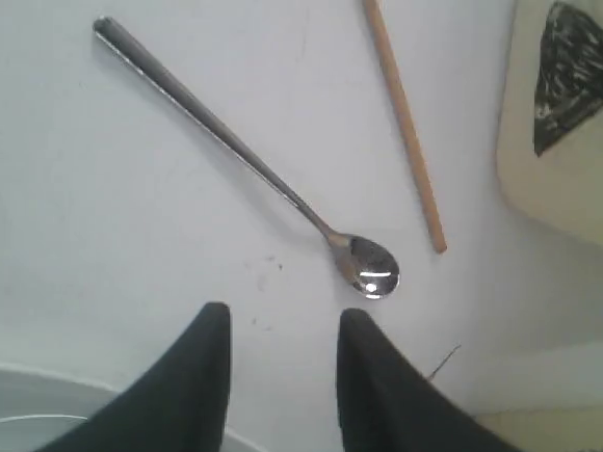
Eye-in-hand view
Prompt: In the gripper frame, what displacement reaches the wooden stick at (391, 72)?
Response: Right by 5.4 cm, up by 5.4 cm, forward by 18.0 cm.

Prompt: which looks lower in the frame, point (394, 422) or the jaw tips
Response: Point (394, 422).

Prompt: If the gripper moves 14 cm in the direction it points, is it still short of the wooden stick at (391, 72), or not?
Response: Yes.

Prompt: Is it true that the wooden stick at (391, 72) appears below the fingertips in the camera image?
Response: No.

